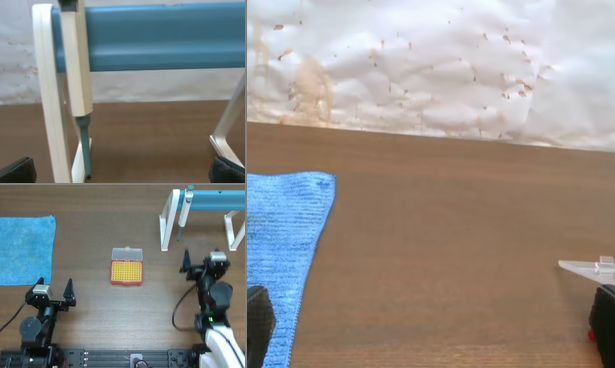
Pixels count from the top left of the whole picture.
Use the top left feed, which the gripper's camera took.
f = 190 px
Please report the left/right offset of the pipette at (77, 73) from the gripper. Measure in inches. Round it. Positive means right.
-2

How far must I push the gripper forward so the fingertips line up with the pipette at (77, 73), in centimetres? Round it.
11

